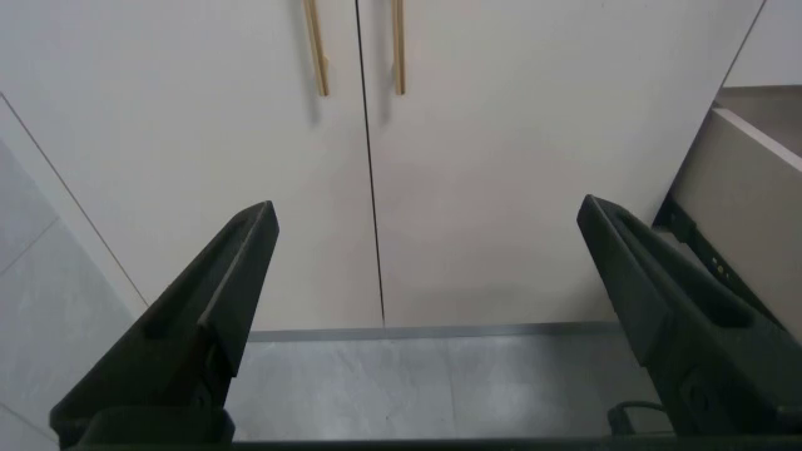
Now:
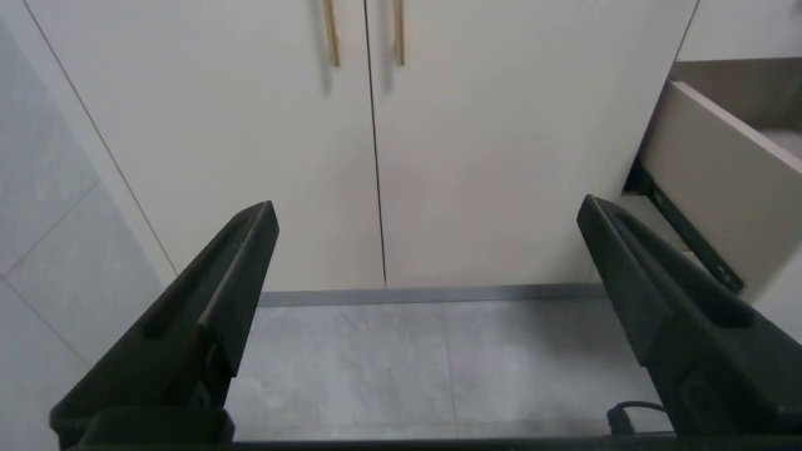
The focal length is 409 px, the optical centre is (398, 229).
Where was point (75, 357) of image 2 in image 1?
[22, 430]
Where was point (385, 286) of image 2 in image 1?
[382, 325]
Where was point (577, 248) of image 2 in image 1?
[594, 283]
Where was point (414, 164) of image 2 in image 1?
[416, 201]
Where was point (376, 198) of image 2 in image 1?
[373, 236]
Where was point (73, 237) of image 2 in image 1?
[21, 290]
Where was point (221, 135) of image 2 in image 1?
[193, 171]
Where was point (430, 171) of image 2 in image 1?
[434, 207]
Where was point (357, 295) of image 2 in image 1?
[353, 330]
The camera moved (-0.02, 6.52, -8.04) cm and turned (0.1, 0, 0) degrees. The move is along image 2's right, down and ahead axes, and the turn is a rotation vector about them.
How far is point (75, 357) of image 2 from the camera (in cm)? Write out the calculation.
Match in image 1: (22, 430)
Lens distortion: small
Corrected for the turn = (22, 430) rotated by (-0.1, 0, 0) degrees = (22, 431)
Parallax in y = 431 - 357 = 74 px
Pixels from centre = 431 - 229 = 202 px
Depth = (focal length * move down - pixels from centre * move ahead) / parallax = (409 * 6.52 - 202 * (-8.04)) / 74 = (2666.68 - (-1624.08)) / 74 = 4290.76 / 74 = 58.0 cm
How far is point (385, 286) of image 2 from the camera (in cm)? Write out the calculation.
Match in image 1: (382, 325)
Lens distortion: small
Corrected for the turn = (382, 325) rotated by (-0.1, 0, 0) degrees = (382, 326)
Parallax in y = 326 - 286 = 40 px
Pixels from centre = 326 - 229 = 97 px
Depth = (focal length * move down - pixels from centre * move ahead) / parallax = (409 * 6.52 - 97 * (-8.04)) / 40 = (2666.68 - (-779.88)) / 40 = 3446.56 / 40 = 86.2 cm
